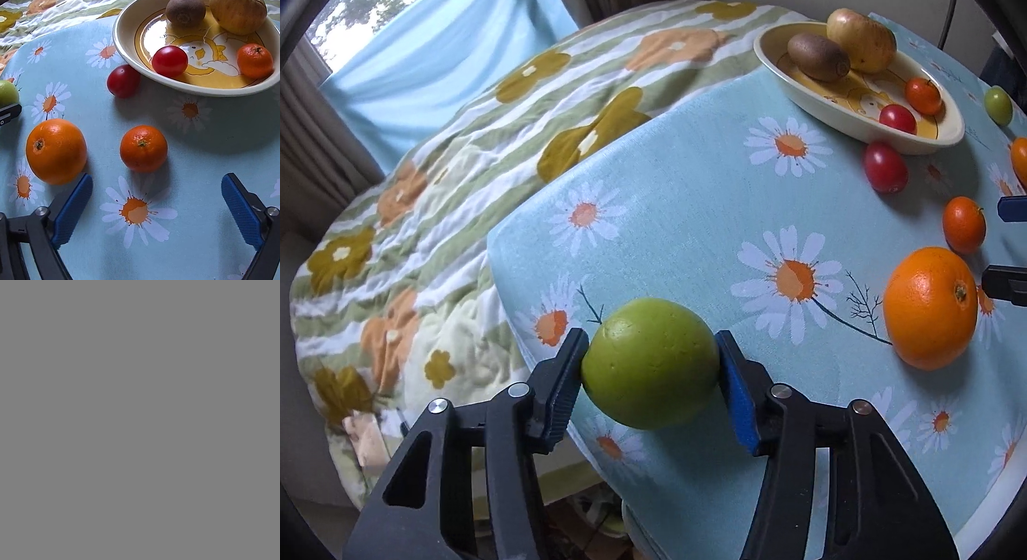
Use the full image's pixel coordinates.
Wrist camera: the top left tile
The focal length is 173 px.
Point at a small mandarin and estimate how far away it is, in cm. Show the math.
Pixel: (143, 148)
Opposite edges: (119, 148), (167, 148)
Apparent size = 167 - 119 = 48 px
Physical size ≈ 3.5 cm
Depth = focal length × physical size / apparent size = 173 × 3.5 / 48 = 12.6 cm
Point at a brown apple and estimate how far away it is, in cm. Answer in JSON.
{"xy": [238, 8], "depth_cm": 13.3}
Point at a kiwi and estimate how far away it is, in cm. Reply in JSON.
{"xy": [185, 9], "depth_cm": 16.3}
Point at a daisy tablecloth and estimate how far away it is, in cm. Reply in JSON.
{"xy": [212, 133], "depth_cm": 14.8}
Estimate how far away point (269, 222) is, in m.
0.059
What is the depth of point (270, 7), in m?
0.463
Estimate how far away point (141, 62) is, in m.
0.168
